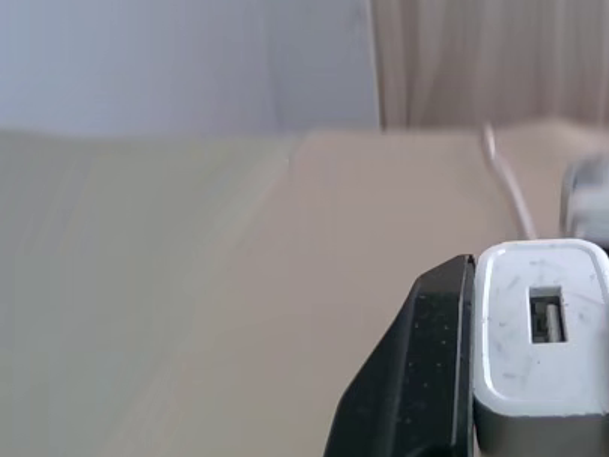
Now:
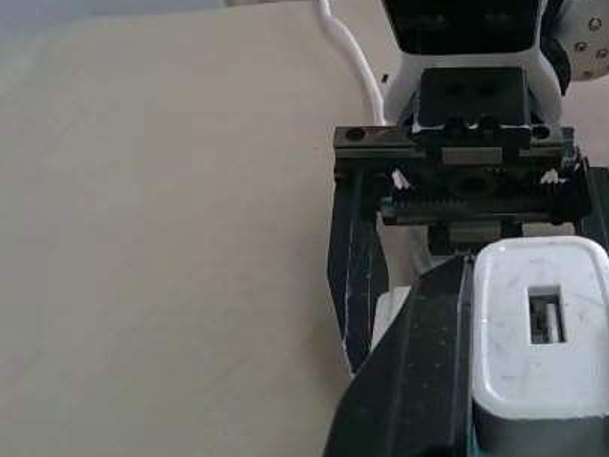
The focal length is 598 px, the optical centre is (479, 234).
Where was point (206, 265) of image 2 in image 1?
hidden
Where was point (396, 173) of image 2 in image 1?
hidden
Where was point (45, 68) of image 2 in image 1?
[284, 177]
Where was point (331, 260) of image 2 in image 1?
hidden
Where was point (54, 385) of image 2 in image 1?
[335, 421]
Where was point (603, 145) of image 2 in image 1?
out of view
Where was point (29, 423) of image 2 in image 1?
[325, 442]
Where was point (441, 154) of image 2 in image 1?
hidden
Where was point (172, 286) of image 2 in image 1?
hidden
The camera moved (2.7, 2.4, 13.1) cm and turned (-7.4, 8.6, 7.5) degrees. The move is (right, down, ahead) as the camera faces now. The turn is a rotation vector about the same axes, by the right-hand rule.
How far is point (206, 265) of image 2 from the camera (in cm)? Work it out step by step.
In image 1: hidden, so can't triangulate
Depth ≈ 25.5 cm
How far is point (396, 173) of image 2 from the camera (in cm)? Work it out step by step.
In image 1: hidden, so can't triangulate
Depth ≈ 19.9 cm
